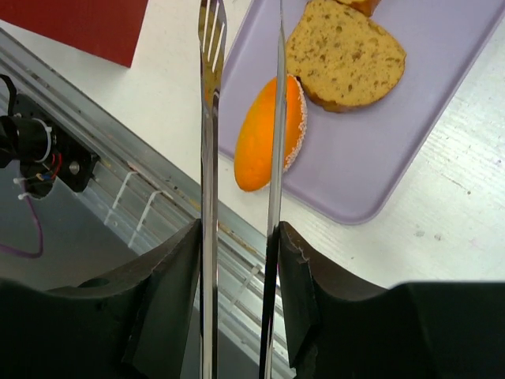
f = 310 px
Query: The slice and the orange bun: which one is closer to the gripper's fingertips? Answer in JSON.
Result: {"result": "orange bun"}
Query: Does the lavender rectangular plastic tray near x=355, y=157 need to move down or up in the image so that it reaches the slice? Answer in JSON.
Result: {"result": "up"}
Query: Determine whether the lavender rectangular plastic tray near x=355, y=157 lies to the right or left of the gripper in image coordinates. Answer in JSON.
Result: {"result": "right"}
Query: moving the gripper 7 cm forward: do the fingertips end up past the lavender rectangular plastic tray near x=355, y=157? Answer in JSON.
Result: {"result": false}
